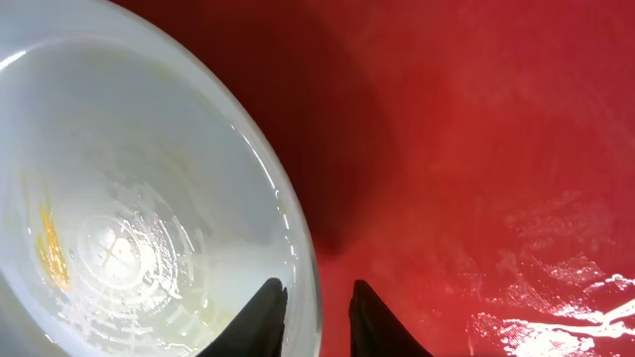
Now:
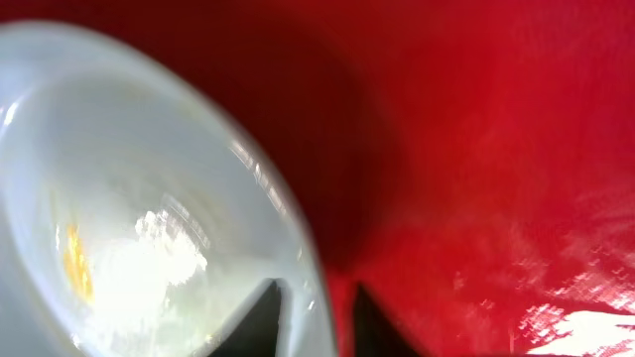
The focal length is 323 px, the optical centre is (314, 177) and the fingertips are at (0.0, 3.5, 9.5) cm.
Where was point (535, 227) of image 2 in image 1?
[476, 243]
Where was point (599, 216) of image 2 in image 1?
[523, 235]
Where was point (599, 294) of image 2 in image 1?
[527, 300]
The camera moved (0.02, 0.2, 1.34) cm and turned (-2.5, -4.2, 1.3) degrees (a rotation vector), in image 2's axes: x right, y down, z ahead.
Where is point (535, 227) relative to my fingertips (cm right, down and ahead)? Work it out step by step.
Same point in image 1: (476, 243)
Lens distortion: small
With the camera's turn undone = (476, 243) rotated by (2.5, 4.2, -1.3) degrees = (507, 227)
Parallax in x = 507 − 535 = -28 px
Pixels from centre = 507 − 314 = 193 px
Depth = (focal length × move right − pixels from centre × move ahead) ÷ parallax = (323 × 0.02 − 193 × 1.34) ÷ (-28) = (6.46 − 258.62) ÷ (-28) = -252.16 ÷ (-28) = 9.0 cm
Right of the camera = (x − centre x) × depth ÷ focal length = (535 − 314) × 9.0 ÷ 323 = 6.2 cm
Down from the camera = (y − centre y) × depth ÷ focal length = (227 − 177) × 9.0 ÷ 323 = 1.4 cm
Offset = (right, down, depth) − fingertips = (6.2, 1.4, 9.0) − (0.0, 3.5, 9.5) = (6.2, -2.1, -0.5) cm
If I closed now, would that point be between the fingertips? no
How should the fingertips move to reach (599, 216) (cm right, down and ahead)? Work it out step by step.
Same point in image 1: (523, 235)
Lens distortion: small
With the camera's turn undone = (523, 235) rotated by (2.5, 4.2, -1.3) degrees = (558, 218)
Parallax in x = 558 − 599 = -41 px
Pixels from centre = 558 − 314 = 244 px
Depth = (focal length × move right − pixels from centre × move ahead) ÷ parallax = (323 × 0.02 − 244 × 1.34) ÷ (-41) = (6.46 − 326.96) ÷ (-41) = -320.5 ÷ (-41) = 7.8 cm
Right of the camera = (x − centre x) × depth ÷ focal length = (599 − 314) × 7.8 ÷ 323 = 6.9 cm
Down from the camera = (y − centre y) × depth ÷ focal length = (216 − 177) × 7.8 ÷ 323 = 0.9 cm
Offset = (right, down, depth) − fingertips = (6.9, 0.9, 7.8) − (0.0, 3.5, 9.5) = (6.9, -2.6, -1.7) cm
If I closed now, would that point be between the fingertips? no
